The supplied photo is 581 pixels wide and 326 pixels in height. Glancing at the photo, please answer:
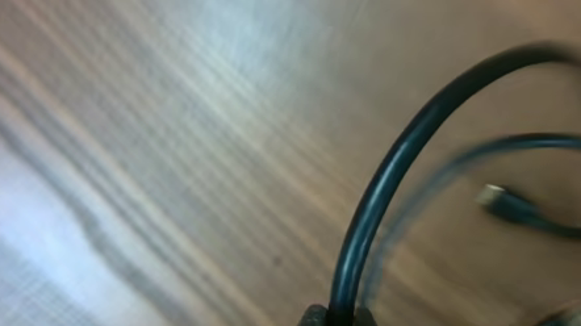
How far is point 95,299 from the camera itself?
0.790ft

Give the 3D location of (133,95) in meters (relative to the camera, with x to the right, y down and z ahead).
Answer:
(-0.086, -0.037, 0.248)

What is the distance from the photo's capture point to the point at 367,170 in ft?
0.754

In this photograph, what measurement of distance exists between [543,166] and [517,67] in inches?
2.24

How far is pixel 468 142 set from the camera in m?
0.225

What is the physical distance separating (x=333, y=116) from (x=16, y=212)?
0.181 m

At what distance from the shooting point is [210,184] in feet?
0.784

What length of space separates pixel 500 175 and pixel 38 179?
25.4 cm

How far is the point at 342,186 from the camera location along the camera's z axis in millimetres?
231

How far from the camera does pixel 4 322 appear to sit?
0.805ft

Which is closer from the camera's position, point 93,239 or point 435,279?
point 435,279

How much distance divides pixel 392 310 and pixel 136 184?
15.5 cm

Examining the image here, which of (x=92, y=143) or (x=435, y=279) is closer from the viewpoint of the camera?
(x=435, y=279)

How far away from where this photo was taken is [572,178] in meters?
0.217

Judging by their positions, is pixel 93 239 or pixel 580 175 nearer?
pixel 580 175

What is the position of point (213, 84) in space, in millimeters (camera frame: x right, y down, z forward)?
(-41, -43, 244)

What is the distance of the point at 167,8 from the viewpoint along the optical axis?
0.251m

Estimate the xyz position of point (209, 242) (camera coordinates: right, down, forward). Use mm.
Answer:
(-43, 43, 236)

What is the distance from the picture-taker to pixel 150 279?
0.238m

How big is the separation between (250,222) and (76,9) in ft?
0.508

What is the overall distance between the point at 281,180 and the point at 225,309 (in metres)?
0.076
